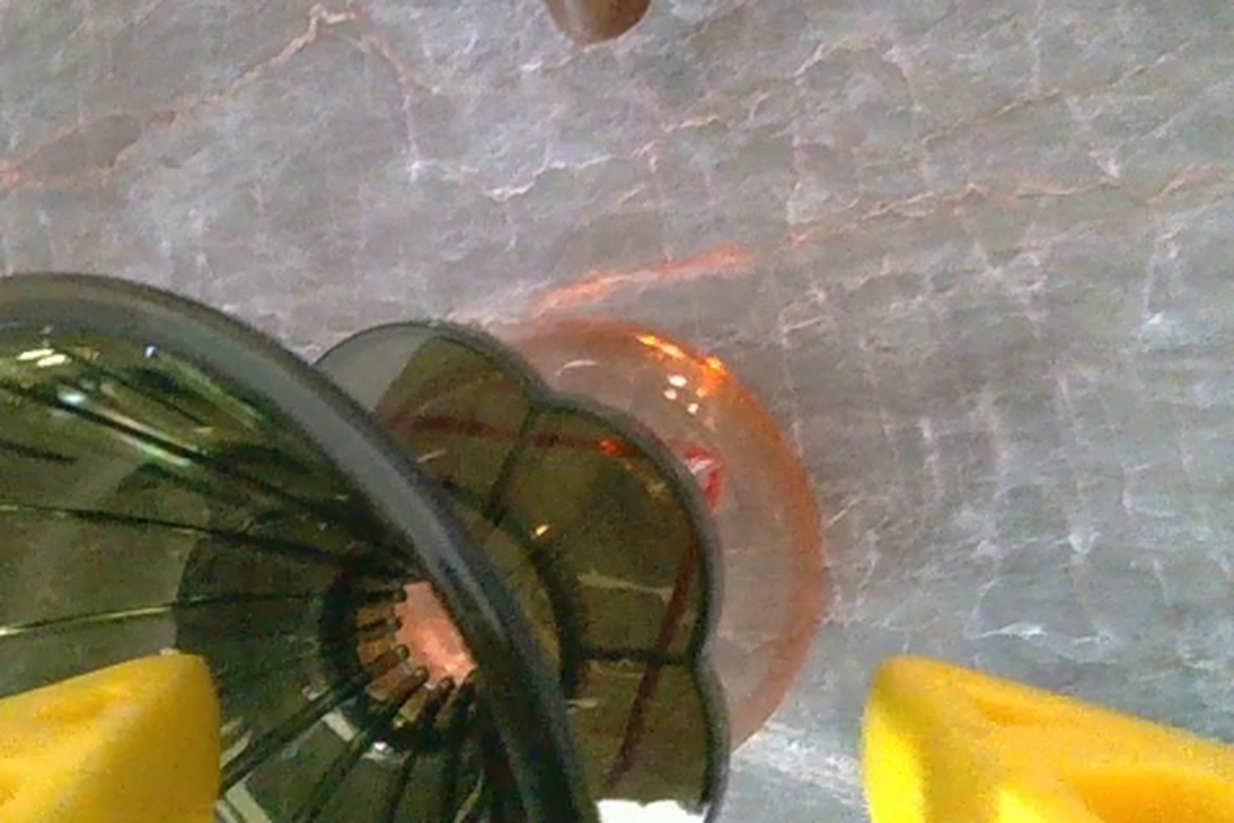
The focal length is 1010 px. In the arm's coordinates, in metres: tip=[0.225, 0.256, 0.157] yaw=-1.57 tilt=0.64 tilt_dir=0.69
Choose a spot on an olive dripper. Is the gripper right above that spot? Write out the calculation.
Olive dripper: pixel (91, 516)
Going straight down, the gripper lands at: (544, 705)
Error right in the image ≈ -0.069 m
Error up in the image ≈ 0.011 m
Image right, in the arm's axes = (cos(yaw), sin(yaw)) = (cos(-1.57), sin(-1.57)) = (0.001, -1.000)
Image up, in the arm's axes = (-sin(yaw), cos(yaw)) = (1.000, 0.001)
Move = error right × image right + error up × image up = -0.069 × (0.001, -1.000) + 0.011 × (1.000, 0.001) = (0.011, 0.069) m
Goal = tip + move = (0.225, 0.256) + (0.011, 0.069) = (0.236, 0.325) m
Length of the move = √(0.011² + 0.069²) = 0.070 m
Lined up (within 0.02 m)? 0.070 ≥ 0.02, so no
